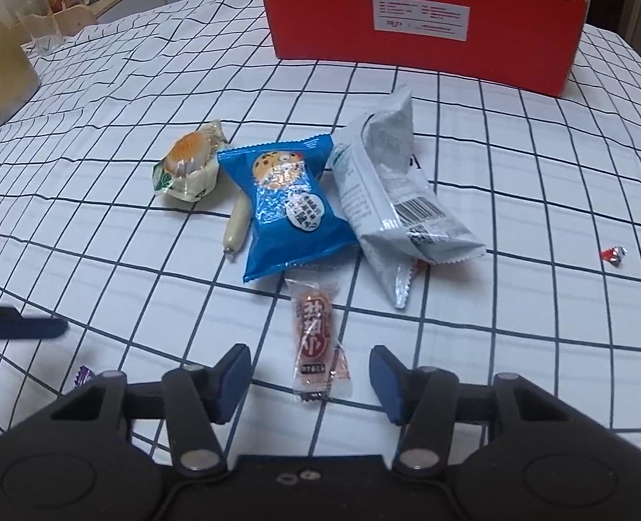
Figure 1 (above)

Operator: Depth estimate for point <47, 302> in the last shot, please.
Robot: 21.0 centimetres.
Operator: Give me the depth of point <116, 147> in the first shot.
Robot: 29.0 centimetres.
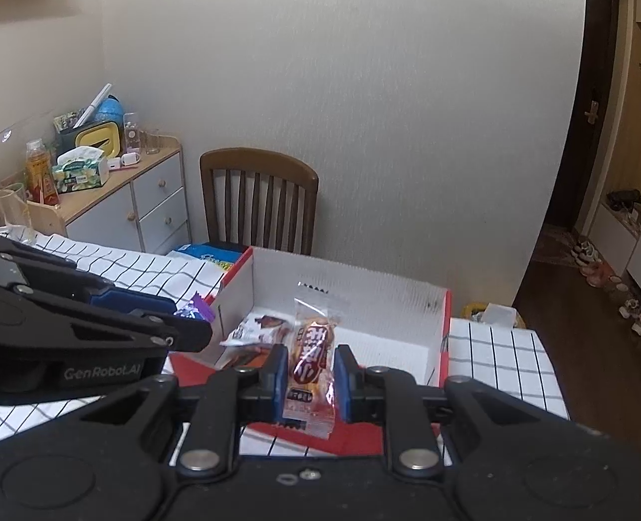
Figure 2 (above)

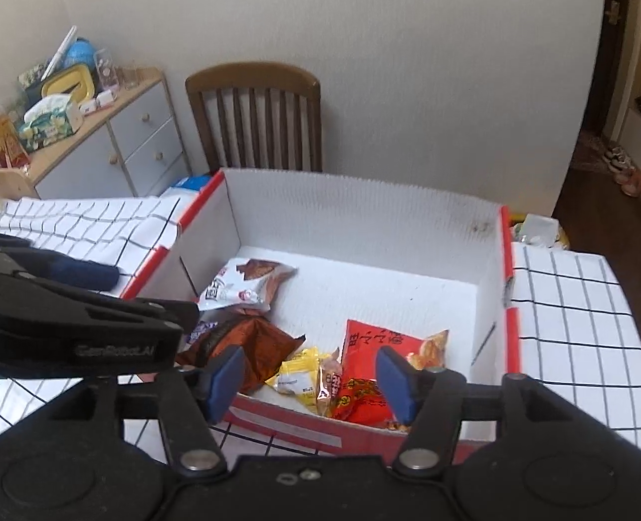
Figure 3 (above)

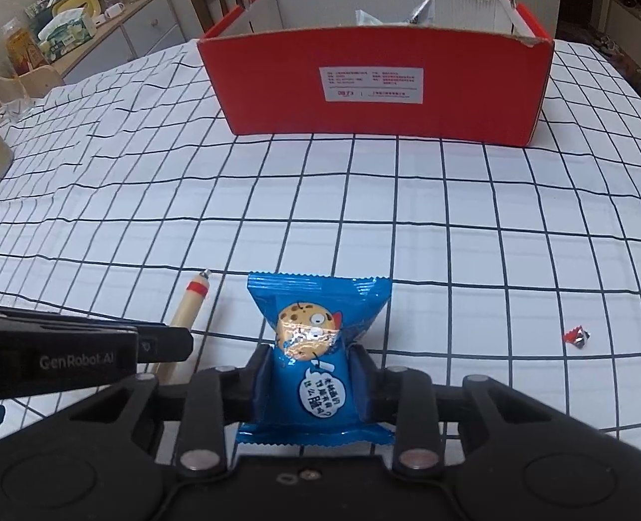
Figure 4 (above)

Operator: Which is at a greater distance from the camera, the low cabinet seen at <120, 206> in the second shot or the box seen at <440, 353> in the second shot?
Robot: The low cabinet.
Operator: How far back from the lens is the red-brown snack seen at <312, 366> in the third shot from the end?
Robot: 13.8 centimetres.
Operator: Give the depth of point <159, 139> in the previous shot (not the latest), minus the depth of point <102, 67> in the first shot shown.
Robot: 61.7 centimetres.
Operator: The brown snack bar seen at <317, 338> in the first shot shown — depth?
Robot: 17.1 centimetres.
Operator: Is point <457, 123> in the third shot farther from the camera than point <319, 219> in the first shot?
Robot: Yes.
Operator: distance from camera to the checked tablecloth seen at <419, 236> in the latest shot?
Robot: 24.9 centimetres.
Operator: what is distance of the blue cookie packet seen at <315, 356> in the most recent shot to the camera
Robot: 13.0 centimetres.
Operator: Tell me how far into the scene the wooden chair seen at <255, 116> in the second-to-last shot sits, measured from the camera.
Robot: 104.5 centimetres.
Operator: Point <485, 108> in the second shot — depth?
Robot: 97.1 centimetres.
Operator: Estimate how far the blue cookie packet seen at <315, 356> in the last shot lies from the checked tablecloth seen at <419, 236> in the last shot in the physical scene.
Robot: 14.7 centimetres.
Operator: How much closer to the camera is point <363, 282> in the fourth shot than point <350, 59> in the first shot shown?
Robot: 16.4 centimetres.
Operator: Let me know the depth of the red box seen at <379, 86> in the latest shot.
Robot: 26.6 centimetres.
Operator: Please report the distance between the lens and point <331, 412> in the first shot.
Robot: 16.0 centimetres.
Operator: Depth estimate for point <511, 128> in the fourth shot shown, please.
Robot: 26.8 centimetres.
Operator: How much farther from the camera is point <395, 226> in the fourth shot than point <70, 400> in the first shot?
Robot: 19.3 centimetres.
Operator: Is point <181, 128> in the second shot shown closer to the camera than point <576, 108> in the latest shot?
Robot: No.
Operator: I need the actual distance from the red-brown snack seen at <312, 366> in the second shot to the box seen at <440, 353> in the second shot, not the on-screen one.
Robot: 27.6 centimetres.
